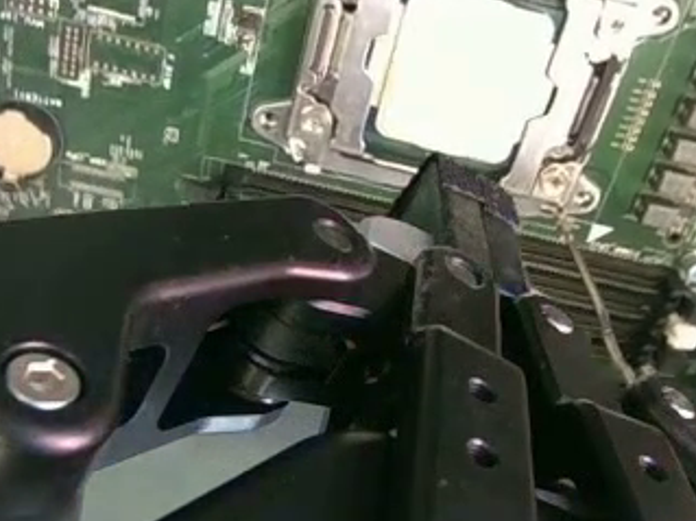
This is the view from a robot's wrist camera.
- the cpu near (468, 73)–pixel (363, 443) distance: 0.16m
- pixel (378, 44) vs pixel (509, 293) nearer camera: pixel (509, 293)
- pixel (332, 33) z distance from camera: 0.23m
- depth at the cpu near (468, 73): 0.23m
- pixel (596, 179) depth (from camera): 0.25m
